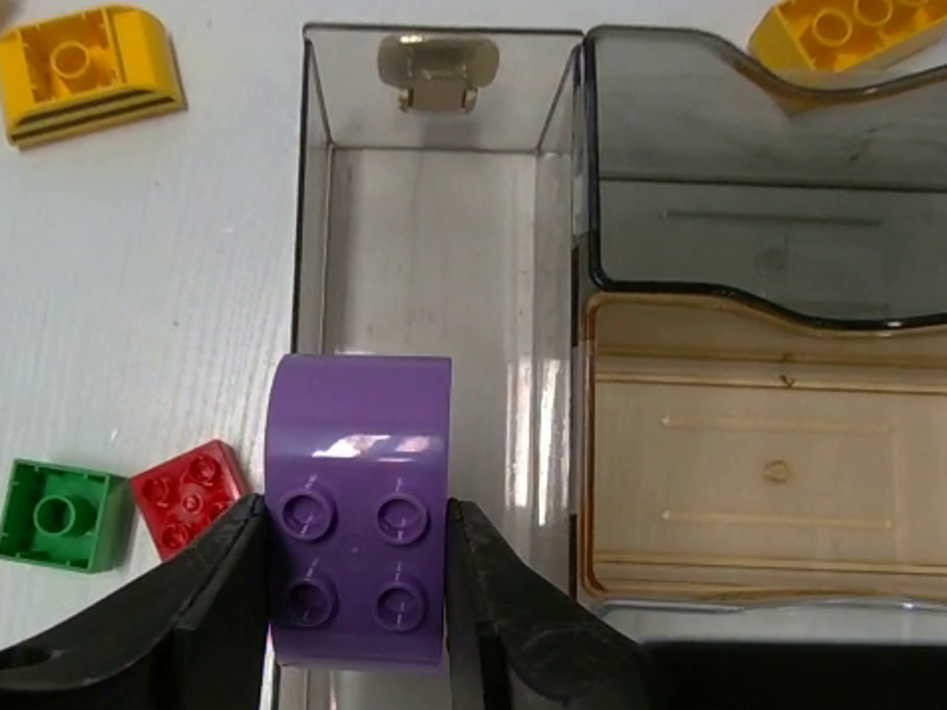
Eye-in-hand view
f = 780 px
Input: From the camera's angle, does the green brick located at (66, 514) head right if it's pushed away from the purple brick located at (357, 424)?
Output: no
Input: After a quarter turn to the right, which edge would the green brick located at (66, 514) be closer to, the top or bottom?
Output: top
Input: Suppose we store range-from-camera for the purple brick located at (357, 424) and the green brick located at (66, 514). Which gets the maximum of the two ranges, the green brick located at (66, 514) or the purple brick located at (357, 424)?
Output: the green brick
